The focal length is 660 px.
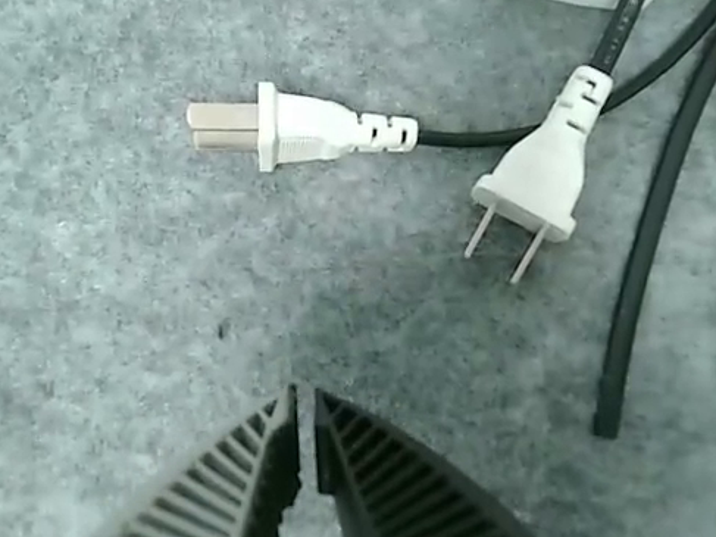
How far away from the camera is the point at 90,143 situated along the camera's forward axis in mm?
174

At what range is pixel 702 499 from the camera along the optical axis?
14.6 centimetres

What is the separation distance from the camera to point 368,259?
16.3 centimetres

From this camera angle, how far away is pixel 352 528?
98 millimetres

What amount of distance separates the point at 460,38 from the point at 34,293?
12.5 cm

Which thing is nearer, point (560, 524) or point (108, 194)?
point (560, 524)

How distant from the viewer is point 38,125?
0.578 feet

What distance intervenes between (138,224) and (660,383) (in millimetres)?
132

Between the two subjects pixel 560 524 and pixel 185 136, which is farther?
pixel 185 136

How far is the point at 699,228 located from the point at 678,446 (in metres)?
0.05

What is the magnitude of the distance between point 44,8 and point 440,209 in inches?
4.69

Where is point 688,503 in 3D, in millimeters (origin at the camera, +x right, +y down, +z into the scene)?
(74, 53, 146)

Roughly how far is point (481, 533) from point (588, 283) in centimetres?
8.7

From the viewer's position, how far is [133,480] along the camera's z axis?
15.7 cm

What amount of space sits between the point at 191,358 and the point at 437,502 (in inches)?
3.41

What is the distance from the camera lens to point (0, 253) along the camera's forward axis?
0.17m

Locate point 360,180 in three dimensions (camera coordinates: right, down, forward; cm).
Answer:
(0.1, -2.2, 16.7)

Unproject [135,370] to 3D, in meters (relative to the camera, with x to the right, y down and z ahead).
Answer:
(-0.054, 0.025, 0.162)

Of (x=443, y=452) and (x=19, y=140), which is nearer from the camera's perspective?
(x=443, y=452)

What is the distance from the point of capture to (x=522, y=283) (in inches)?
6.24

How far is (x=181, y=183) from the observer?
0.558 ft
